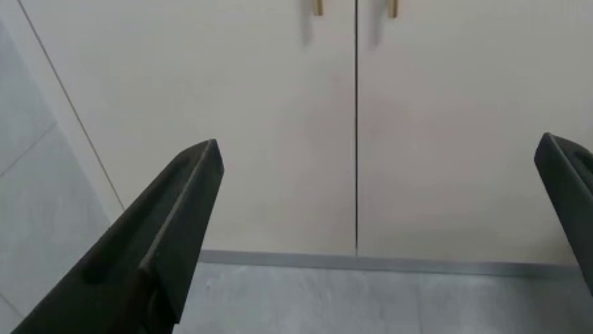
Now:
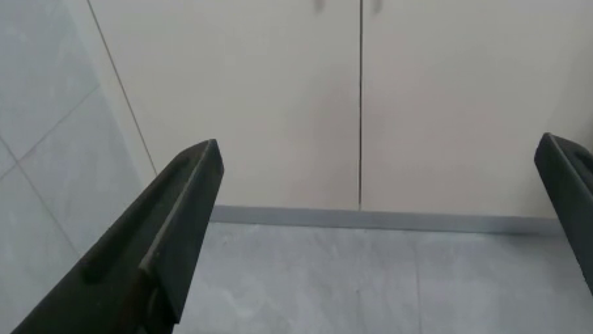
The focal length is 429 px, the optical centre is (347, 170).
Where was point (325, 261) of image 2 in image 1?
[318, 309]
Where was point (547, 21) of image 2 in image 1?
[577, 56]
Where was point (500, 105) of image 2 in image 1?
[518, 148]
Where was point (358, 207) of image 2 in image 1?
[354, 253]
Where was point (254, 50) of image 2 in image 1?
[232, 87]
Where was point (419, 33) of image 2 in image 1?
[425, 69]
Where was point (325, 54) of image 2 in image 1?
[314, 92]
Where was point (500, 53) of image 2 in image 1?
[520, 91]
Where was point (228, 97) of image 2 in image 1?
[204, 138]
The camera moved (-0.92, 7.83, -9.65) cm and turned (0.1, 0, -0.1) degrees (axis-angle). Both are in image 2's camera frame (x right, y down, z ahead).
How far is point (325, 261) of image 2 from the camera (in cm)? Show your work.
Same point in image 1: (318, 309)
Lens distortion: small
Without the rotation = (318, 309) rotated by (-0.1, 0, 0.1) degrees = (318, 310)
Shift in y = 310 − 261 = 49 px
Pixels from centre = 310 − 170 = 140 px
Depth = (focal length × move down − pixels from centre × move ahead) / shift = (429 × 7.83 − 140 × (-9.65)) / 49 = (3359.07 − (-1351)) / 49 = 4710.07 / 49 = 96.1 cm
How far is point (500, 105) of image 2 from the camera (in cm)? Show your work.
Same point in image 1: (518, 148)
Lens distortion: small
Without the rotation = (518, 148) rotated by (-0.1, 0, 0.1) degrees = (518, 149)
Shift in y = 149 − 105 = 44 px
Pixels from centre = 149 − 170 = -21 px
Depth = (focal length × move down − pixels from centre × move ahead) / shift = (429 × 7.83 − (-21) × (-9.65)) / 44 = (3359.07 − 202.65) / 44 = 3156.42 / 44 = 71.7 cm
